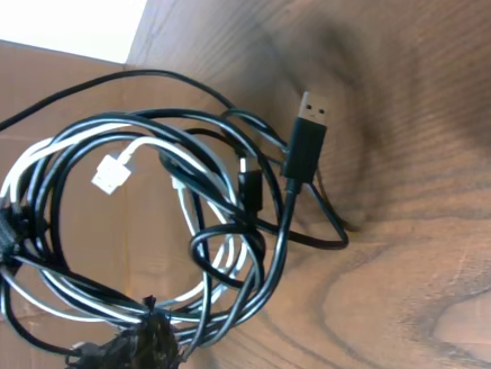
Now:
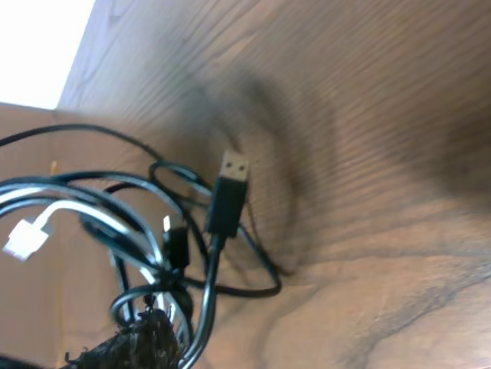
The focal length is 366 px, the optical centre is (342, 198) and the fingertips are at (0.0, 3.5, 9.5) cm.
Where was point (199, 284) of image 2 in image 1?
[273, 228]
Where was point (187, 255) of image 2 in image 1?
[260, 200]
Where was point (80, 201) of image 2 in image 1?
[162, 139]
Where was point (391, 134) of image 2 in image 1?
[486, 84]
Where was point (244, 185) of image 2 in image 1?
[324, 129]
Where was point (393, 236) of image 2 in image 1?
[479, 197]
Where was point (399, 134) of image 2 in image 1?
out of view
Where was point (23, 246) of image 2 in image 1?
[108, 181]
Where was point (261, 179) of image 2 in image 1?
[330, 132]
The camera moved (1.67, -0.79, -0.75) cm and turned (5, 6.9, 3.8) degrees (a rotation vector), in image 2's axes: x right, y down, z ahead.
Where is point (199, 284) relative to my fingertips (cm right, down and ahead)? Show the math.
Same point in image 1: (273, 228)
Lens distortion: small
With the camera's turn undone = (273, 228) rotated by (-5, -6.9, -3.8) degrees = (228, 268)
Parallax in x = 228 - 199 = 29 px
Pixels from centre = 228 - 342 = -114 px
Depth = (focal length × move right - pixels from centre × move ahead) / parallax = (366 × 1.67 - (-114) × (-0.75)) / 29 = (611.22 - 85.5) / 29 = 525.72 / 29 = 18.1 cm
Right of the camera = (x - centre x) × depth / focal length = (199 - 342) × 18.1 / 366 = -7.1 cm
Down from the camera = (y - centre y) × depth / focal length = (284 - 198) × 18.1 / 366 = 4.3 cm
Offset = (right, down, depth) - fingertips = (-7.1, 4.3, 18.1) - (0.0, 3.5, 9.5) = (-7.1, 0.8, 8.6) cm
Between the fingers? no
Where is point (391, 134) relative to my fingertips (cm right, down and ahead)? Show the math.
Same point in image 1: (486, 84)
Lens distortion: small
With the camera's turn undone = (486, 84) rotated by (-5, -6.9, -3.8) degrees = (428, 114)
Parallax in x = 428 - 391 = 37 px
Pixels from centre = 428 - 342 = 86 px
Depth = (focal length × move right - pixels from centre × move ahead) / parallax = (366 × 1.67 - 86 × (-0.75)) / 37 = (611.22 - (-64.5)) / 37 = 675.72 / 37 = 18.3 cm
Right of the camera = (x - centre x) × depth / focal length = (391 - 342) × 18.3 / 366 = 2.5 cm
Down from the camera = (y - centre y) × depth / focal length = (134 - 198) × 18.3 / 366 = -3.2 cm
Offset = (right, down, depth) - fingertips = (2.5, -3.2, 18.3) - (0.0, 3.5, 9.5) = (2.5, -6.7, 8.8) cm
Between the fingers? no
